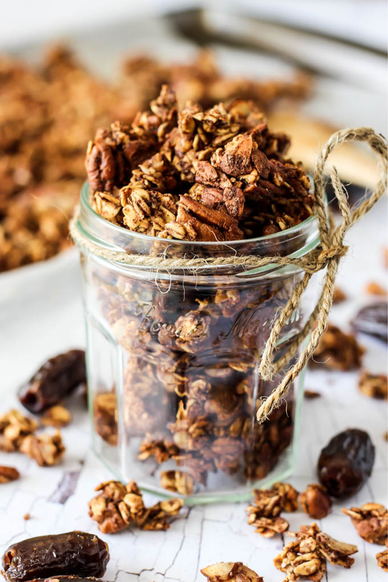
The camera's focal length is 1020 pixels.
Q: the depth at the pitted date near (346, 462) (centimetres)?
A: 36 cm or so.
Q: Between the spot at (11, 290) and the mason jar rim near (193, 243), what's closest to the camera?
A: The mason jar rim near (193, 243).
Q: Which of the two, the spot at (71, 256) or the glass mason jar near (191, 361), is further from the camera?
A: The spot at (71, 256) is the more distant one.
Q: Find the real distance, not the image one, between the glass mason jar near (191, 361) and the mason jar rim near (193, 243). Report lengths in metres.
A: Just about 0.04 m.
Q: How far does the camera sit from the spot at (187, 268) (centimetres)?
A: Roughly 32 cm from the viewpoint.
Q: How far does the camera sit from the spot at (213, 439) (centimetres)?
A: Looks like 35 cm.
